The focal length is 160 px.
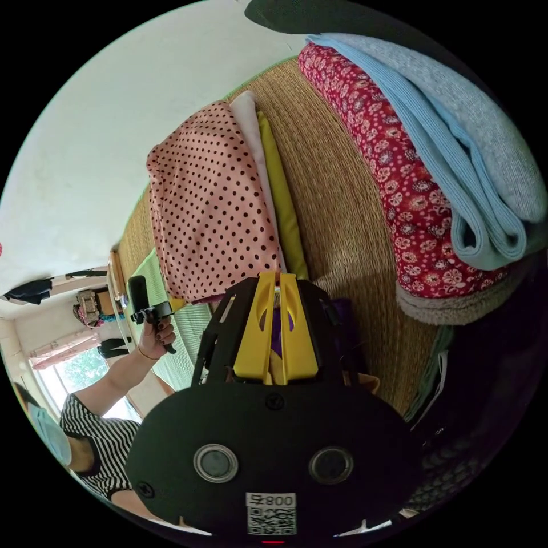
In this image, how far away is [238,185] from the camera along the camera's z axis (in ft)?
0.539

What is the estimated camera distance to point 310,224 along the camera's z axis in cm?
18.3

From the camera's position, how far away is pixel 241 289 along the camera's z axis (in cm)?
10.2

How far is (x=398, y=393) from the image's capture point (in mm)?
156

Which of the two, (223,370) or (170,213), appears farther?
(170,213)

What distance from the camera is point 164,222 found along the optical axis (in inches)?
8.56

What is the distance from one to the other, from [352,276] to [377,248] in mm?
42

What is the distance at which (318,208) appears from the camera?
0.568 ft

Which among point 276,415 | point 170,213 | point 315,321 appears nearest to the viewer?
point 276,415

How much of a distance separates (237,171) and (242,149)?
0.032 meters

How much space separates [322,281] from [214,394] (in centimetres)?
16.7

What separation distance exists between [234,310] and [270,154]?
197 millimetres

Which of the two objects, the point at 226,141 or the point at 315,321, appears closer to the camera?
the point at 315,321

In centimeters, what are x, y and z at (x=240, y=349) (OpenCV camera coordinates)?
(-1.7, 3.2, 6.8)

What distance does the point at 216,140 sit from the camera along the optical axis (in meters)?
0.155

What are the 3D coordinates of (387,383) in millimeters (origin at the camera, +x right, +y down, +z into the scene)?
(154, 145, 164)

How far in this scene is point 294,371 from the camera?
61 millimetres

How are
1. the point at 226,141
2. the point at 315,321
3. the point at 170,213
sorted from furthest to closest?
the point at 170,213, the point at 226,141, the point at 315,321

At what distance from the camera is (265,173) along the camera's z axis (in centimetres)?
17.1

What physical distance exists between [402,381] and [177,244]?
15.13 inches

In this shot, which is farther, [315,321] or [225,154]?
[225,154]

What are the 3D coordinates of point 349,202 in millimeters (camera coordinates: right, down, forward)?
(79, -84, 155)

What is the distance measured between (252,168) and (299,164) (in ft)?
0.195
